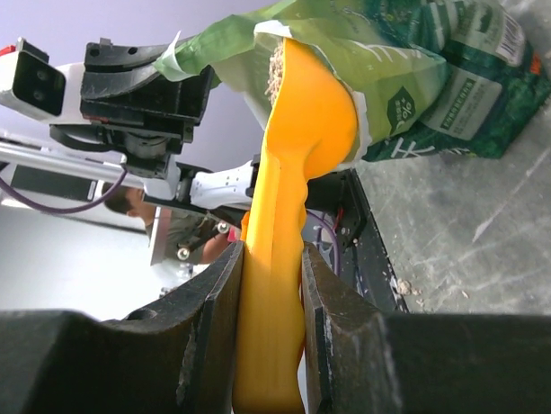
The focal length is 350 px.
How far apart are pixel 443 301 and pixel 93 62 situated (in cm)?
36.3

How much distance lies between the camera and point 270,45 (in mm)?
219

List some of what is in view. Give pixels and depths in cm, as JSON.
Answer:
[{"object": "yellow-orange scoop", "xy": [303, 144], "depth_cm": 16.7}]

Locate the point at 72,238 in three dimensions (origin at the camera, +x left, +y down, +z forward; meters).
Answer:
(1.804, 0.283, 3.173)

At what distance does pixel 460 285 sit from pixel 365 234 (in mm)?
191

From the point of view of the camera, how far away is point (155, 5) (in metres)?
0.648

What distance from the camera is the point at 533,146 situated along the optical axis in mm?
241

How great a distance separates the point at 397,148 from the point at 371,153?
0.022 metres

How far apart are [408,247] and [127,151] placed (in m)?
0.335

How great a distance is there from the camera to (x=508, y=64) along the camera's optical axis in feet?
0.773

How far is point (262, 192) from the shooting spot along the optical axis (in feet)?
0.487

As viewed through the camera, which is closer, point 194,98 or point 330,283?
point 330,283

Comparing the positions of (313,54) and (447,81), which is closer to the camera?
(313,54)

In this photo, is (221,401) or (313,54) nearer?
(221,401)

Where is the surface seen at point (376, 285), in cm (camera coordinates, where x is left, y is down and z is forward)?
(-11.9, 9.3, 41.3)

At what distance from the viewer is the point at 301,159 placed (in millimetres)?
162

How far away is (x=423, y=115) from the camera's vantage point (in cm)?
26.9

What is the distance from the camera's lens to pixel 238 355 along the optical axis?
10.6 centimetres
